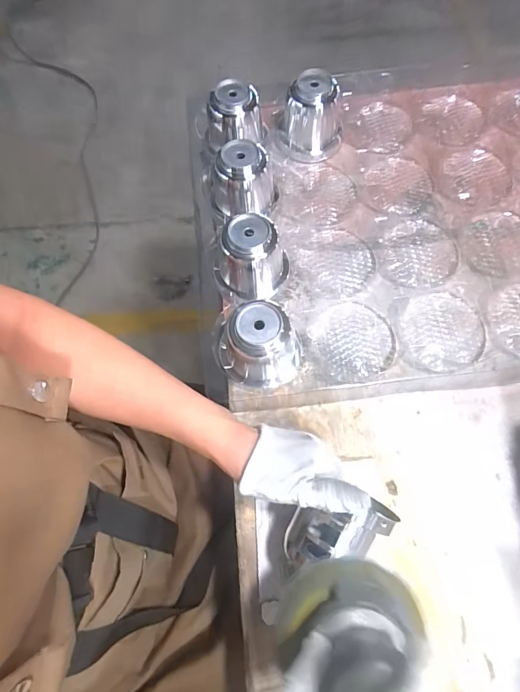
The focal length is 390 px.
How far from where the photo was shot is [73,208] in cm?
153.0

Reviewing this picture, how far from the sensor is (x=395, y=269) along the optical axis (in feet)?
1.577

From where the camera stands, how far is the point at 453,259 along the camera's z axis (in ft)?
1.594

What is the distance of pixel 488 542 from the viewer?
37.8 centimetres

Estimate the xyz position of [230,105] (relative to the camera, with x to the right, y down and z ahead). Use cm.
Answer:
(-3.7, -29.8, 47.8)

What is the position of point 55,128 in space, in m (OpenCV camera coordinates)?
(-0.840, -0.896, 1.590)

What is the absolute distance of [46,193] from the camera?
1545 millimetres

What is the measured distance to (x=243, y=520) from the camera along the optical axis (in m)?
0.386

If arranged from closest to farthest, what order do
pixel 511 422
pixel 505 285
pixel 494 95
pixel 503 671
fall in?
pixel 503 671 < pixel 511 422 < pixel 505 285 < pixel 494 95

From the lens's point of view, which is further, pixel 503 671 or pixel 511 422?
pixel 511 422

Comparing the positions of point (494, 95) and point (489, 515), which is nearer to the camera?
point (489, 515)

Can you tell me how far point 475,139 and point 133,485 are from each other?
632 millimetres

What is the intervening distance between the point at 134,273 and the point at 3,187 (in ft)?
2.464

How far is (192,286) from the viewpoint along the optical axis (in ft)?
4.126

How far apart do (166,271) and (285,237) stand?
0.886m

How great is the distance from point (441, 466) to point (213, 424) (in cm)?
24.5

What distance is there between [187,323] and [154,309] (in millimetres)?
124

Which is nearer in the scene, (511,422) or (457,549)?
(457,549)

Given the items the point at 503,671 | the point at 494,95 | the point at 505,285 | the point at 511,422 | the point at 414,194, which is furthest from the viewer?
the point at 494,95

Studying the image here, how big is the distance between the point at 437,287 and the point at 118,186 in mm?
1407

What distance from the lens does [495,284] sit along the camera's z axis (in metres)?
0.472

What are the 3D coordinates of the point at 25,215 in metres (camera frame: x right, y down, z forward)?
(-0.932, -0.520, 1.537)

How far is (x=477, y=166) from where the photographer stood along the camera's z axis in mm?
536
